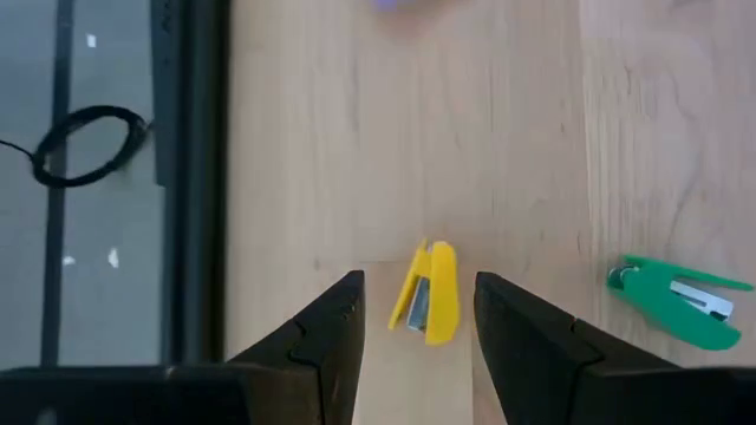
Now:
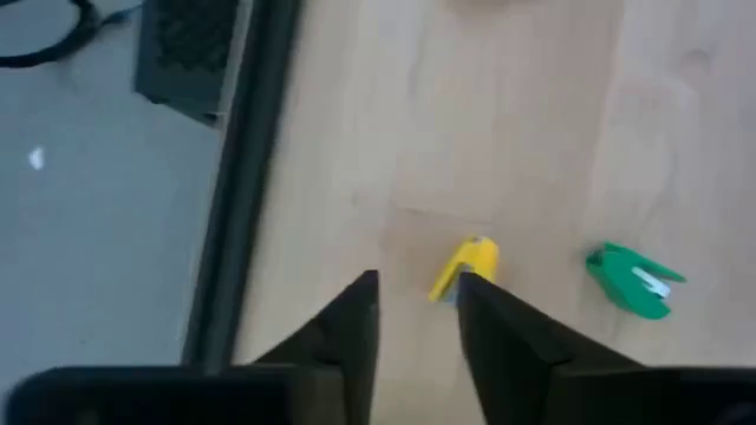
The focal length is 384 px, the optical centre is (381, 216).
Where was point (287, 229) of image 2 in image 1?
[253, 309]
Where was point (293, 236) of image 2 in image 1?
[260, 316]
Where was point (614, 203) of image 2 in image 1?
[627, 204]
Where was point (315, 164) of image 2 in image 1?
[269, 233]
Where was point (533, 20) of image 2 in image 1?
[471, 19]
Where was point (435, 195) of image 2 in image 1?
[403, 240]
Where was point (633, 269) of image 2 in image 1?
[672, 285]
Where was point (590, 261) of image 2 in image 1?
[611, 283]
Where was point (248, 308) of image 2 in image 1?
hidden
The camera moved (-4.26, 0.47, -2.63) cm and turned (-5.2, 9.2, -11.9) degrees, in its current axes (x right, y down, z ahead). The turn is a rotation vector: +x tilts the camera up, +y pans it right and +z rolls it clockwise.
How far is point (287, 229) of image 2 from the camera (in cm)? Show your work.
In image 1: (253, 309)
Lens distortion: small
Without the rotation = (253, 309) rotated by (5.2, -9.2, 11.9) degrees = (169, 242)
Parallax in x = 169 - 287 = -118 px
Pixels from centre = 169 - 381 = -212 px
Depth = (focal length * move right - pixels from centre * move ahead) / parallax = (384 * (-4.26) - (-212) * (-2.63)) / (-118) = (-1635.84 - 557.56) / (-118) = -2193.4 / (-118) = 18.6 cm
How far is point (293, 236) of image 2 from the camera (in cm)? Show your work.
In image 1: (260, 316)
Lens distortion: small
Without the rotation = (260, 316) rotated by (5.2, -9.2, 11.9) degrees = (175, 251)
Parallax in x = 175 - 293 = -118 px
Pixels from centre = 175 - 381 = -206 px
Depth = (focal length * move right - pixels from centre * move ahead) / parallax = (384 * (-4.26) - (-206) * (-2.63)) / (-118) = (-1635.84 - 541.78) / (-118) = -2177.62 / (-118) = 18.5 cm
